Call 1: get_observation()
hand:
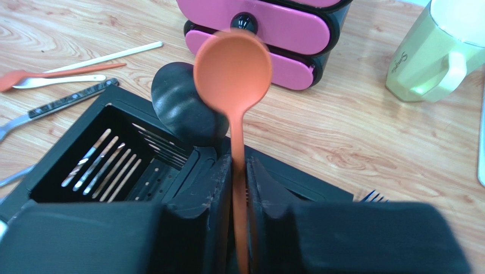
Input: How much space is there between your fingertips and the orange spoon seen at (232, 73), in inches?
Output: 2.2 inches
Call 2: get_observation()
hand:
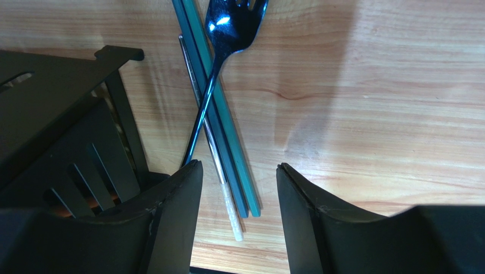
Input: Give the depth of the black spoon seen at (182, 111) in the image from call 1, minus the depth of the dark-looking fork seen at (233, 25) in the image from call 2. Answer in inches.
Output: 1.0 inches
